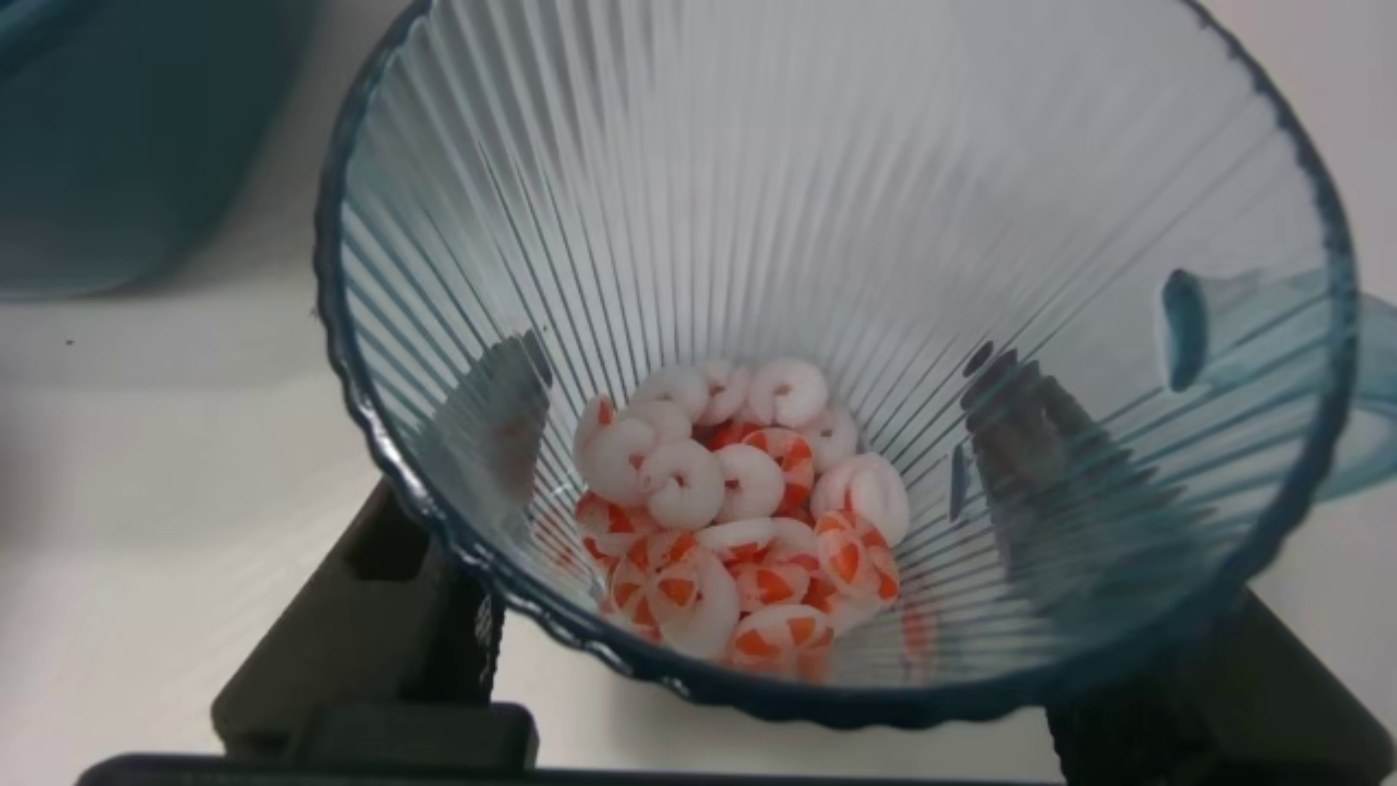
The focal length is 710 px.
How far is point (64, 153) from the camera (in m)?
0.122
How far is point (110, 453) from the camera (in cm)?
15.6
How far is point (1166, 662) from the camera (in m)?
0.073
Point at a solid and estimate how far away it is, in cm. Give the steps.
Position in the image: (732, 514)
Endpoints: (748, 445), (750, 517)
Span in pixels = sqrt((750 - 748)^2 + (517 - 445)^2) = 72 px
Physical span: about 1.4 cm
Depth = focal length * physical span / span in pixels = 710 * 1.4 / 72 = 13.8 cm
